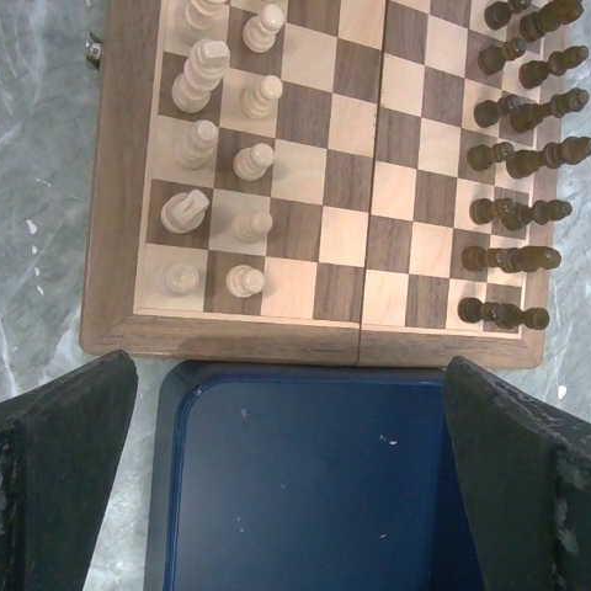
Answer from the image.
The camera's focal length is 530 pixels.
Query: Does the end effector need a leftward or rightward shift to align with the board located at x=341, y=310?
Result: right
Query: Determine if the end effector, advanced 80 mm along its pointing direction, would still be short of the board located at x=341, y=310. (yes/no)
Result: yes
